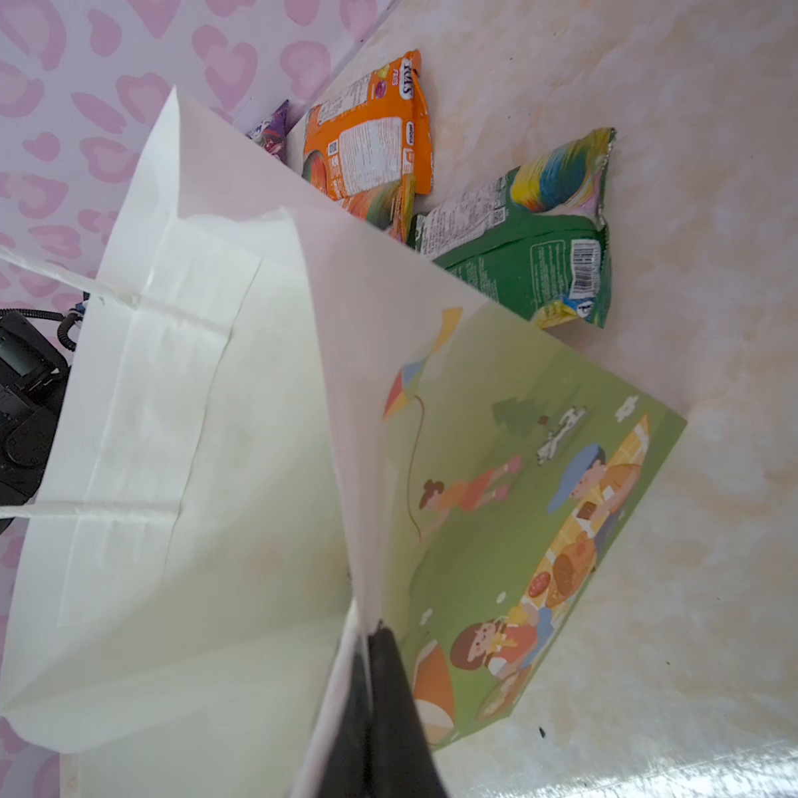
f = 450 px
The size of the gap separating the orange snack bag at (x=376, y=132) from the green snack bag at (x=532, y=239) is 4.0 centimetres.
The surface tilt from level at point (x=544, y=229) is 14 deg.
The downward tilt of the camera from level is 56 deg.
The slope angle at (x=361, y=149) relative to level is 24 deg.
